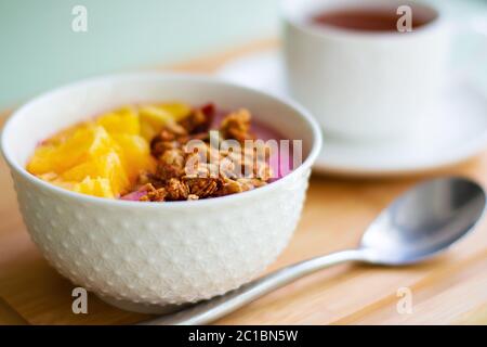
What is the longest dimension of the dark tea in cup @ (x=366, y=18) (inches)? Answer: About 2.5 inches, I think.
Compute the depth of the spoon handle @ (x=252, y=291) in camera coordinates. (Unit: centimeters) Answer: It's 46.0 centimeters away.
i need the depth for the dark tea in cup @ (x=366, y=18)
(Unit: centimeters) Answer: Somewhere near 62.7 centimeters.
